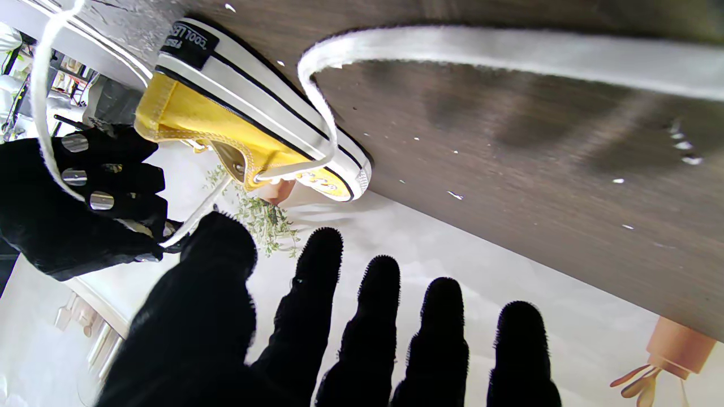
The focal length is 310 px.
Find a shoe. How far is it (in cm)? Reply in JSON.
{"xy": [222, 102], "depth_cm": 16.7}
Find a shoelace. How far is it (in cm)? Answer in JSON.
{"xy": [675, 68], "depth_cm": 6.1}
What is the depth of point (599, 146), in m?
0.10
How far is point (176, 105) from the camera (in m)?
0.17
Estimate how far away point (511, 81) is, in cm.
9.2
